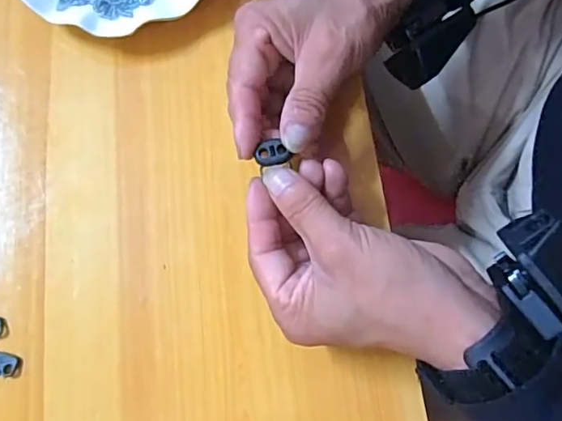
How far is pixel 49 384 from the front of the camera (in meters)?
0.323

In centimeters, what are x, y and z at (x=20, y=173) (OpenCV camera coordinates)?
(-17.6, -2.6, 35.2)

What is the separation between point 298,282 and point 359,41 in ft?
0.443

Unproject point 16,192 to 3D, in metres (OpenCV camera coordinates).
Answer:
(-0.177, -0.013, 0.350)

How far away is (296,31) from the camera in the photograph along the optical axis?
28.6 cm

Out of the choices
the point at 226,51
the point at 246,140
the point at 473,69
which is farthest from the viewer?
the point at 473,69

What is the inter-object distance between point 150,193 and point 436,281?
19.0cm

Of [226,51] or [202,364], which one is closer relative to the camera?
[202,364]

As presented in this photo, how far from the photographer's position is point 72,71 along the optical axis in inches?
14.38

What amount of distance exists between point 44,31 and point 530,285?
0.352 m

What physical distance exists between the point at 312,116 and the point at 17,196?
20.8 cm

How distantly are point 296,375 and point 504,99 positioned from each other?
0.917ft

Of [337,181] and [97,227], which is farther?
[97,227]

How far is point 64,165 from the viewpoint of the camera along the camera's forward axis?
1.161ft

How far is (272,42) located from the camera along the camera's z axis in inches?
11.37

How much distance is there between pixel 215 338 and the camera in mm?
325

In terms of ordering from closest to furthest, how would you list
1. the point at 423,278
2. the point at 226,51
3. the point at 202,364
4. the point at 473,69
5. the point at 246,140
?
the point at 423,278 → the point at 246,140 → the point at 202,364 → the point at 226,51 → the point at 473,69

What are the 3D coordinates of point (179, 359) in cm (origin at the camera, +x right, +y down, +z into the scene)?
(-6.0, 8.7, 32.2)

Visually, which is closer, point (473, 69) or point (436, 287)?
point (436, 287)

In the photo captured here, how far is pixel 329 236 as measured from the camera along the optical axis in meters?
0.258

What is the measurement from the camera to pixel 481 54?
43.0cm

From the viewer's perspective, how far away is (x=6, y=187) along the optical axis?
1.146ft

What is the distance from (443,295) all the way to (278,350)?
0.118 metres
